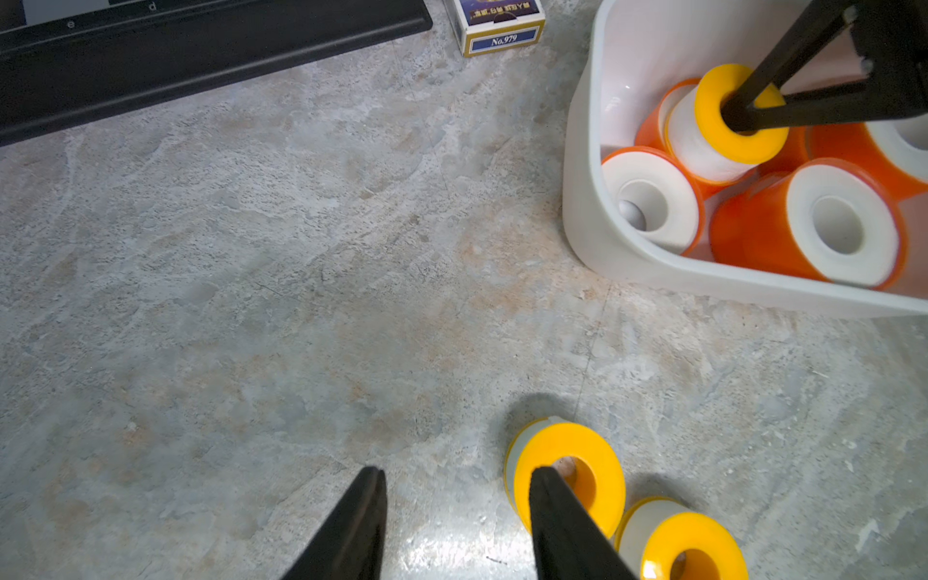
Would the gripper's fingertips need to travel 0.13m or less in a straight line to reach the storage box at 494,25?
no

gripper needs to avoid the yellow roll at 552,438 — move left or right?
left

In this photo, which way must the yellow roll at 552,438 travel vertically to reach the storage box at 494,25: up or down?
up

